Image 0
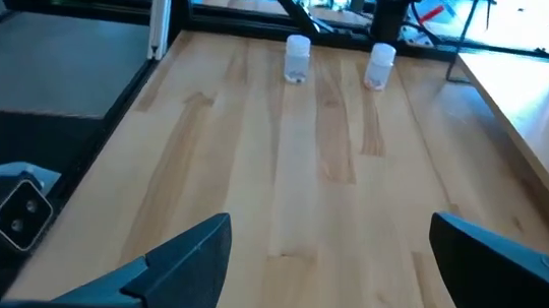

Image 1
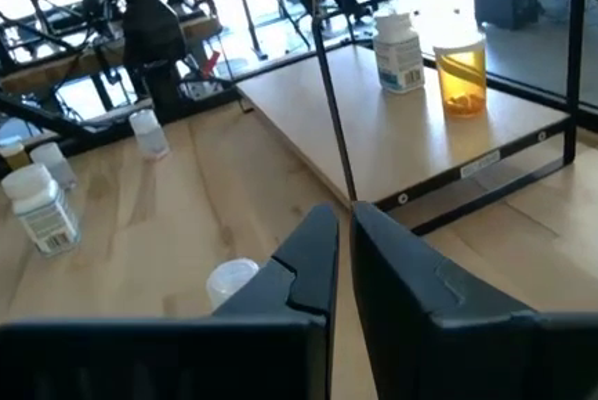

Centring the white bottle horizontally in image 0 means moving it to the left.
